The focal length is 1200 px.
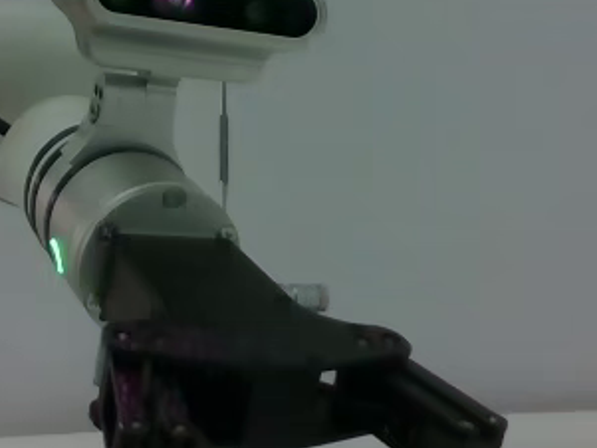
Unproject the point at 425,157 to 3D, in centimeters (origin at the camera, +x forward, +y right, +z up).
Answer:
(77.7, 8.2, 4.3)

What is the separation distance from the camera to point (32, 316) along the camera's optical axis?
29.49 inches

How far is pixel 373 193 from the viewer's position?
775mm

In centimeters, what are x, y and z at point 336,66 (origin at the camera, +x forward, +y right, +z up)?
(74.9, 2.4, 9.9)

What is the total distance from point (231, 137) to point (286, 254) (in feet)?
0.281

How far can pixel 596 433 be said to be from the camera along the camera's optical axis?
0.792 metres

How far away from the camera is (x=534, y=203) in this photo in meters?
0.800

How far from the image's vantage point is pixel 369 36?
29.50 inches

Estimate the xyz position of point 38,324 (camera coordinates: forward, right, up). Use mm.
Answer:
(751, -163, -63)

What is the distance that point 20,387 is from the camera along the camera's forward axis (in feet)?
2.485

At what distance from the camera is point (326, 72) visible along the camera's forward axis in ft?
2.458

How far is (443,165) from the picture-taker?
78.0 centimetres

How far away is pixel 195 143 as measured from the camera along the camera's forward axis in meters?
0.744

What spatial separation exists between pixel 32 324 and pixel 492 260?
0.302 metres

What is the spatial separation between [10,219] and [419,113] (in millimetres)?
265
